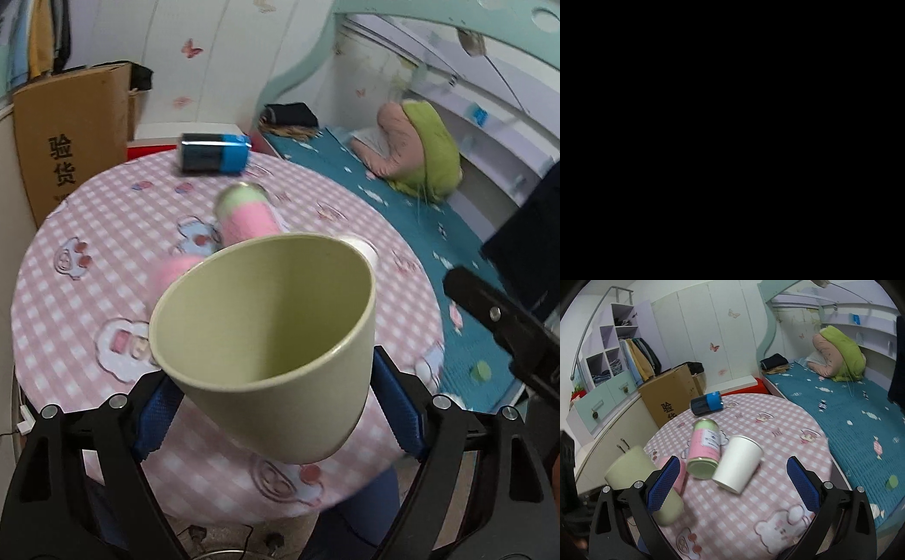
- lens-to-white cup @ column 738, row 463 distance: 20.6 centimeters
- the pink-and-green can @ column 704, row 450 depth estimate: 23.9 centimeters
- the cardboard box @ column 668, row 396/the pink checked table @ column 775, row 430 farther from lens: The cardboard box
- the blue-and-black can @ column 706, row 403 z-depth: 44.7 centimeters
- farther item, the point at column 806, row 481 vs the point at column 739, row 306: The point at column 739, row 306
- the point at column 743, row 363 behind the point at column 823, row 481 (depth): 145.7 centimeters
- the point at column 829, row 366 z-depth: 98.5 centimeters
